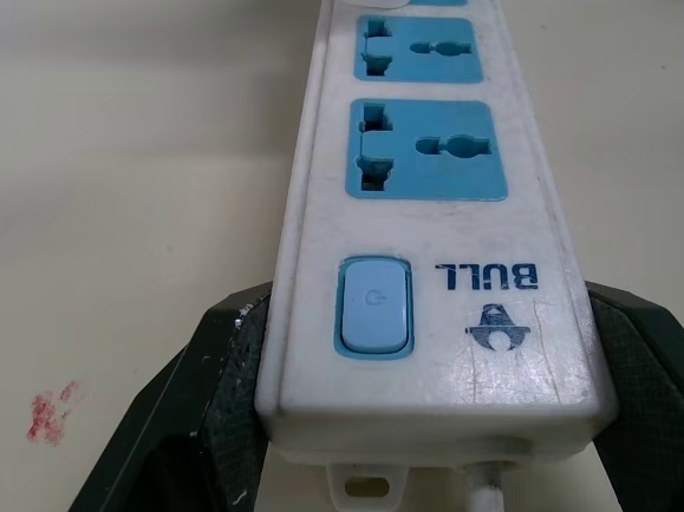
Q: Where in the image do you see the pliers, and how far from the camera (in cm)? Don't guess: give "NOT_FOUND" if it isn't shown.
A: NOT_FOUND
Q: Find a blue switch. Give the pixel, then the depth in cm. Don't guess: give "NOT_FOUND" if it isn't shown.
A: (375, 306), 8 cm
